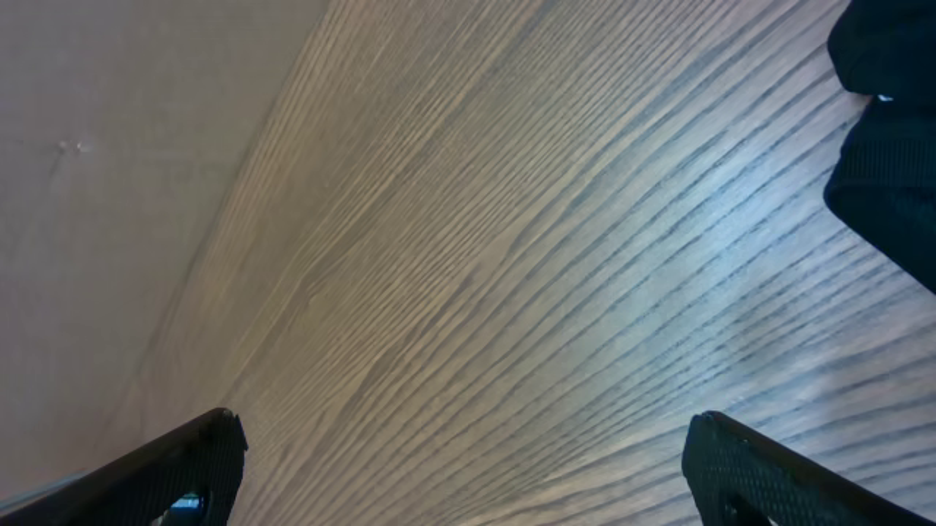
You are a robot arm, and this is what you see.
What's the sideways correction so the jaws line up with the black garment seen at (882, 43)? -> Right 0.140m.
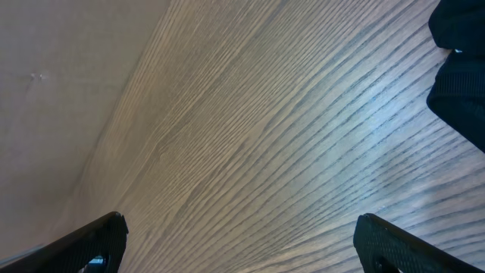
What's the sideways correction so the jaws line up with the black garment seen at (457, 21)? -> Right 0.139m.
